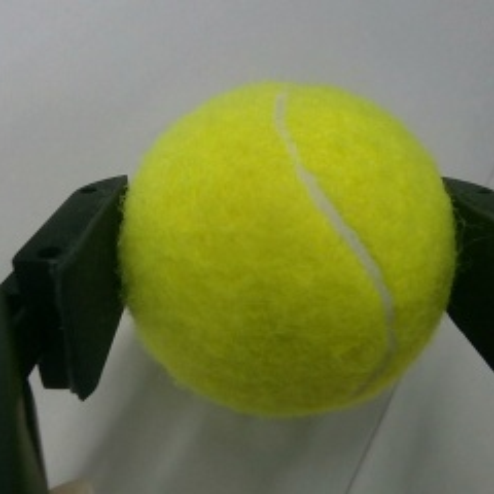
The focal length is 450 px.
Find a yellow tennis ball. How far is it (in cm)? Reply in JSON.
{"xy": [283, 248], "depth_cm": 7.5}
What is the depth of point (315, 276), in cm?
7.5
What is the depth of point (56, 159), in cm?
14.5
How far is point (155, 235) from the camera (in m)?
0.086
